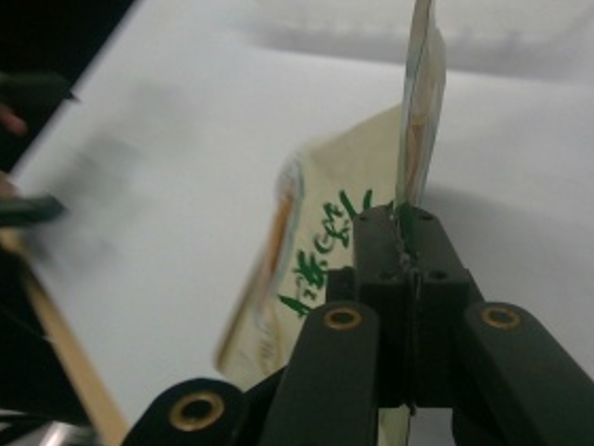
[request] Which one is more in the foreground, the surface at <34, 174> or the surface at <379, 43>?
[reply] the surface at <379, 43>
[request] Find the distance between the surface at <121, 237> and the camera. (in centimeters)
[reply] 33.6cm
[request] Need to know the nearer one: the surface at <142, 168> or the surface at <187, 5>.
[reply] the surface at <142, 168>
